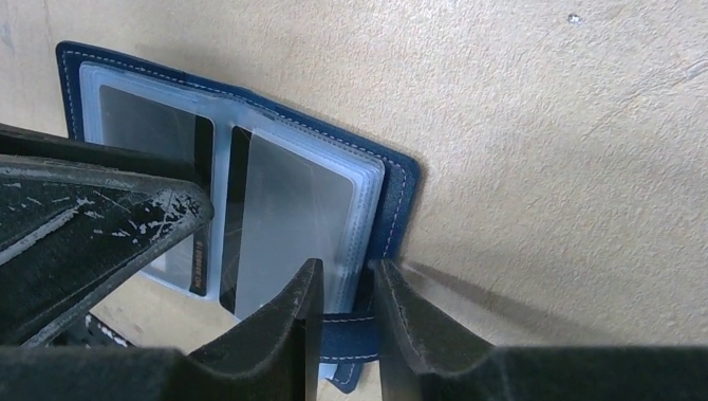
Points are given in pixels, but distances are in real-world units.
measured distance the point at [616, 116] to the point at [263, 242]: 12.1 cm
direct distance the point at [285, 37]–the point at [227, 34]: 2.8 cm
the point at [58, 331] distance from viewpoint: 12.6 cm
